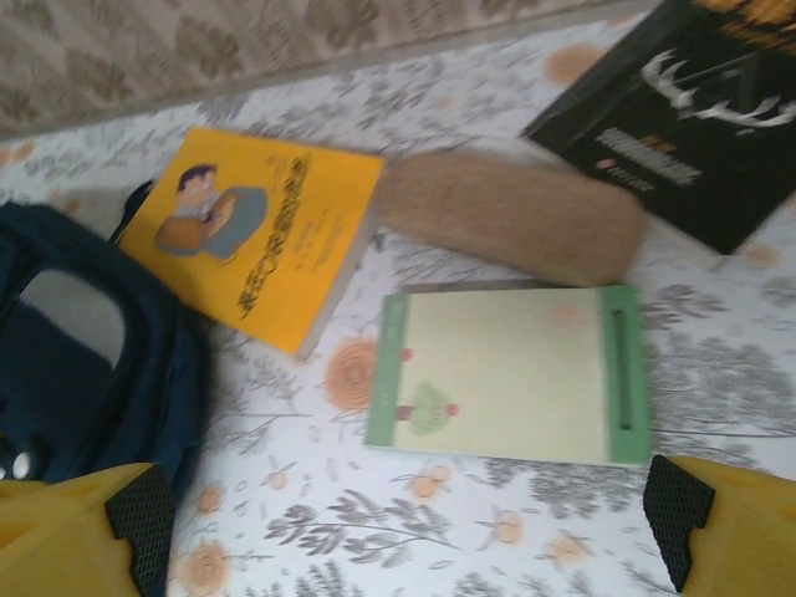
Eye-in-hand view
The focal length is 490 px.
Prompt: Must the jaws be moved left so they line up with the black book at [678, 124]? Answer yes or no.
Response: no

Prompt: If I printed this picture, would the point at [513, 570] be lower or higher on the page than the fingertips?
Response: The point at [513, 570] is lower in the picture.

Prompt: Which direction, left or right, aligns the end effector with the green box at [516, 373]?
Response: Right!

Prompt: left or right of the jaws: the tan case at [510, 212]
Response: Right, that's it.

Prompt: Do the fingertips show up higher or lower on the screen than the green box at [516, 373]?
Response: The fingertips are lower in the photo.

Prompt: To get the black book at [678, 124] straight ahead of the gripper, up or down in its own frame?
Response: Move up.

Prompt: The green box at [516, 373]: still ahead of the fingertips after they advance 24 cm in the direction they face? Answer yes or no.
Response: no

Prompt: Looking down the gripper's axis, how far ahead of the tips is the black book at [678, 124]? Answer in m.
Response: 0.238 m.

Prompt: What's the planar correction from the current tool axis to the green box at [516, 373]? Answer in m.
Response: You'd move 0.060 m to the right and 0.072 m down.

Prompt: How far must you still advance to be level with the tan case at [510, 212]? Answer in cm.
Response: About 19.7 cm.

